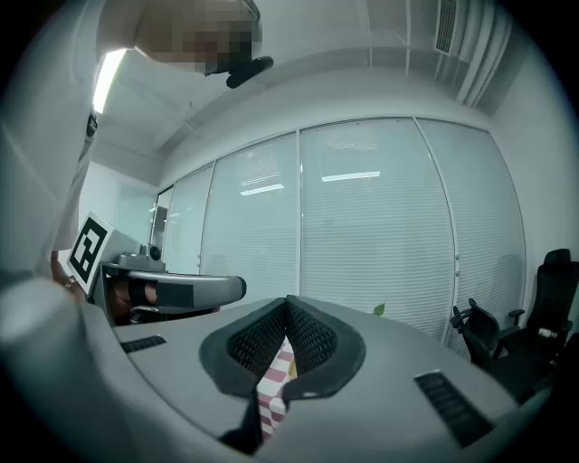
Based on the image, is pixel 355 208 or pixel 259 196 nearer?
pixel 355 208

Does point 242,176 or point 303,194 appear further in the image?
point 242,176

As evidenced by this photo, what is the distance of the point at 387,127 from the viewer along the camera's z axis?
85.8 cm

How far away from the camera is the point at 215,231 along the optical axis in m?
1.31

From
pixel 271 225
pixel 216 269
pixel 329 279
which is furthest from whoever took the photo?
pixel 216 269

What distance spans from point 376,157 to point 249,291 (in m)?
1.46

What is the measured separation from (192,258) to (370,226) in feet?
5.84

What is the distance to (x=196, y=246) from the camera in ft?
4.55

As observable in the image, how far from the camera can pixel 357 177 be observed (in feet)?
2.95

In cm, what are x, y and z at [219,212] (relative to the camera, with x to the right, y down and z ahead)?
(-72.0, -18.0, 134.4)

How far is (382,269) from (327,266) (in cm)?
35.4

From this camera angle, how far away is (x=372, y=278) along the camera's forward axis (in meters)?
0.75

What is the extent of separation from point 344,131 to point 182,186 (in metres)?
2.38

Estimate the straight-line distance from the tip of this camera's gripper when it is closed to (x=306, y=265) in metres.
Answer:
0.85

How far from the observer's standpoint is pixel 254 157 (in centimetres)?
132.0

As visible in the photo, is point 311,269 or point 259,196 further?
point 259,196

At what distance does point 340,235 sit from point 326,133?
93.0cm

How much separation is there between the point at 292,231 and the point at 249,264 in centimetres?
45.5

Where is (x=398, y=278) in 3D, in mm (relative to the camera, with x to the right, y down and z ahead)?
(681, 302, 682)

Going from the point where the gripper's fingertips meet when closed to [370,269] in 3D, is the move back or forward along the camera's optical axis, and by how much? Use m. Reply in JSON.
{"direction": "forward", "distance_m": 0.657}

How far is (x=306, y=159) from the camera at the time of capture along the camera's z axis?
109.0 cm

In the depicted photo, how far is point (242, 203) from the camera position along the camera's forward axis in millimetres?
1245

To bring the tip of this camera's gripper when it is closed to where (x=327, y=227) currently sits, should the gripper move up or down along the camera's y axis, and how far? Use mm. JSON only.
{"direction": "up", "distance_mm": 65}

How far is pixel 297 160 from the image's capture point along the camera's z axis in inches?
43.93

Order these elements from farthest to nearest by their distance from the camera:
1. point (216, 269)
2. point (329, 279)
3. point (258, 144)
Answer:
point (258, 144) → point (216, 269) → point (329, 279)

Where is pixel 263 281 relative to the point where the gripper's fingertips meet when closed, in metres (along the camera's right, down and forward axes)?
(-0.181, 0.356, 0.907)

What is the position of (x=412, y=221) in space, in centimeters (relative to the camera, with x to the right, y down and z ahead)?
(80.3, -5.2, 70.6)
